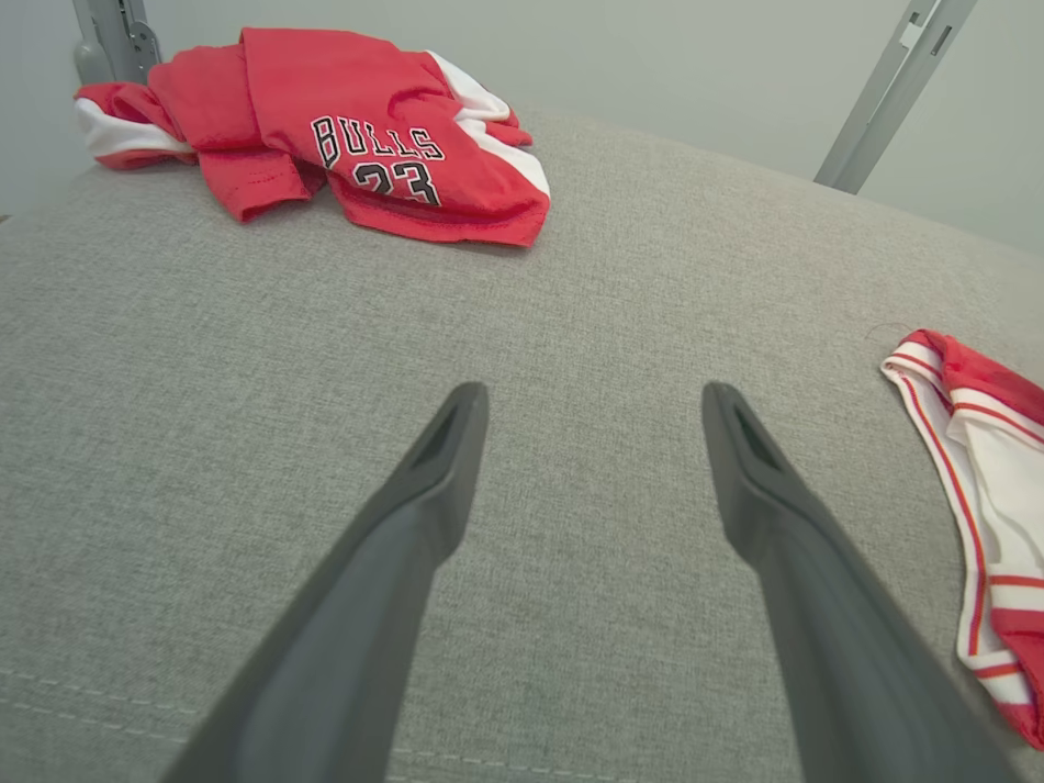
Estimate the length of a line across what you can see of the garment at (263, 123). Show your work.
Real size ≈ 23.4 cm
Opposite edges: (76, 104), (523, 150)
Apparent size = √((523 - 76)² + (150 - 104)²) = 449 px
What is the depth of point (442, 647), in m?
0.161
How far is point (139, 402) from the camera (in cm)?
18.2
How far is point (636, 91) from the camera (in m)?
0.728
